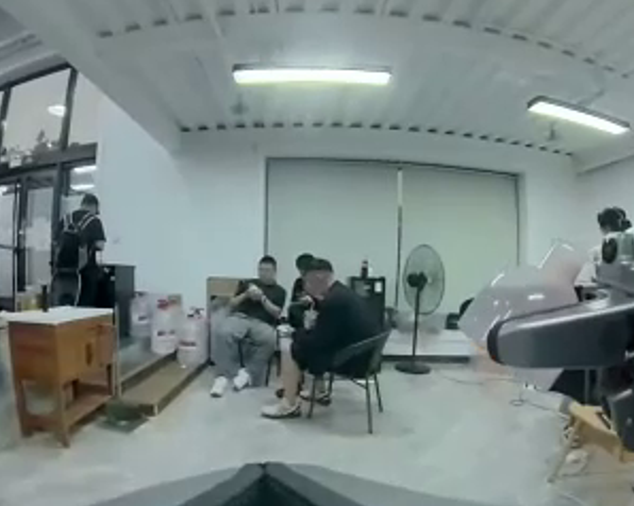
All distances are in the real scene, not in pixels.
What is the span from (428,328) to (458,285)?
709mm

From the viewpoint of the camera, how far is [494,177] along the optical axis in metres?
4.12

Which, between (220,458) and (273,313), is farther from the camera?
(273,313)

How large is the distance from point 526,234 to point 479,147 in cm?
125.3

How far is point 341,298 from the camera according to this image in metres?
2.04

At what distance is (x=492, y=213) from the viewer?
408.5cm

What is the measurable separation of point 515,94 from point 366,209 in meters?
2.02

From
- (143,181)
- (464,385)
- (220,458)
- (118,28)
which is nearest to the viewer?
(220,458)

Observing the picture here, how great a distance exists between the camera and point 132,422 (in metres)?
1.67

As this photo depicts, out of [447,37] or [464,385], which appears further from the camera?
[464,385]

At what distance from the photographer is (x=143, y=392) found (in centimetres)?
197.5

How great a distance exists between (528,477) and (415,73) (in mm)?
3032

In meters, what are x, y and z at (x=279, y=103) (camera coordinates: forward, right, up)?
(3.237, -0.347, 1.571)

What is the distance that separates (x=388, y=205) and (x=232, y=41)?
8.343ft

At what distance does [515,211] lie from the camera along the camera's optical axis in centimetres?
411.2

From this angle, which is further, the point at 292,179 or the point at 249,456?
the point at 292,179

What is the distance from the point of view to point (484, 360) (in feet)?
11.56

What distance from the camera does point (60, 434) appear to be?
125.5 centimetres

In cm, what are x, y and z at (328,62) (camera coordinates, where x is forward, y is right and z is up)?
(256.1, 13.7, 159.0)

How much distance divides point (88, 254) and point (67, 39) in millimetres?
1818

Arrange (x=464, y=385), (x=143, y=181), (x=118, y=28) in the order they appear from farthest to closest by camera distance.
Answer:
(x=143, y=181), (x=464, y=385), (x=118, y=28)

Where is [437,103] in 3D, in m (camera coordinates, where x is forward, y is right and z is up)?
(3.204, 1.252, 1.542)

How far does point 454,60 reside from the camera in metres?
2.46
